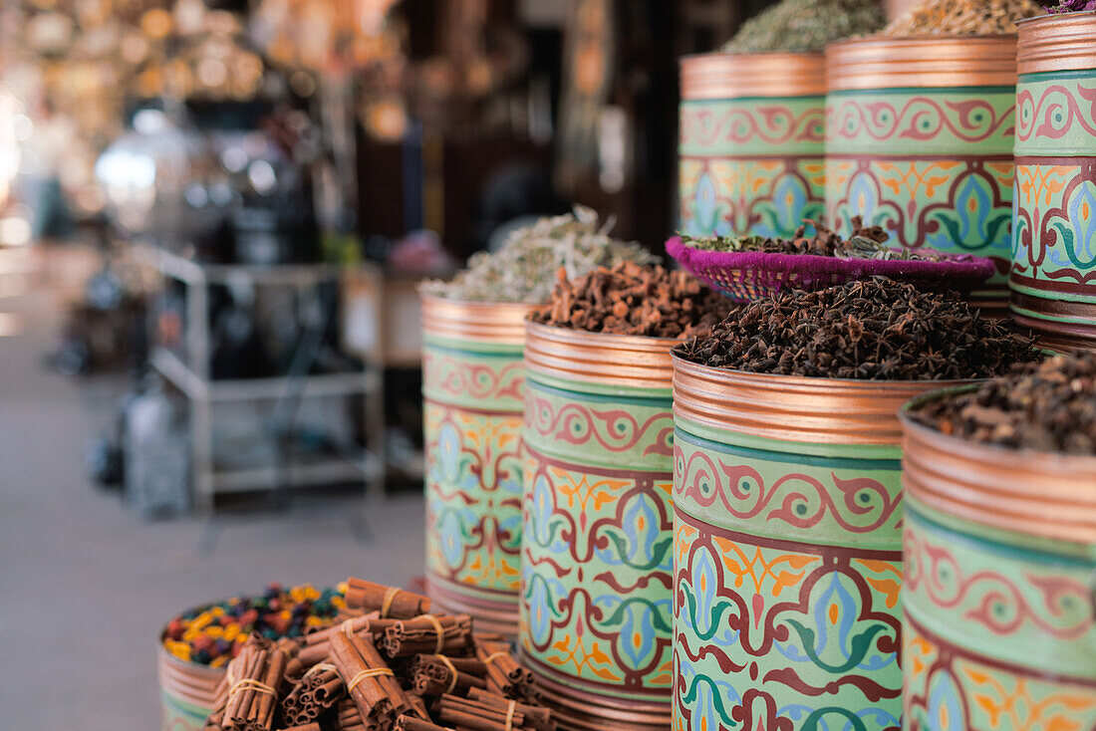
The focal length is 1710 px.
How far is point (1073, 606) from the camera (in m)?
1.09
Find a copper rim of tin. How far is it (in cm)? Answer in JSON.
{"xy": [796, 403], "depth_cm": 129.7}
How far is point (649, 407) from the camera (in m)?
1.55
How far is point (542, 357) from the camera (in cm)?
161.7
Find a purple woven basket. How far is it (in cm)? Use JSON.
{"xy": [818, 271], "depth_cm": 146.3}
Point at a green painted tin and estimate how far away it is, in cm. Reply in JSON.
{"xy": [474, 456], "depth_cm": 185.7}
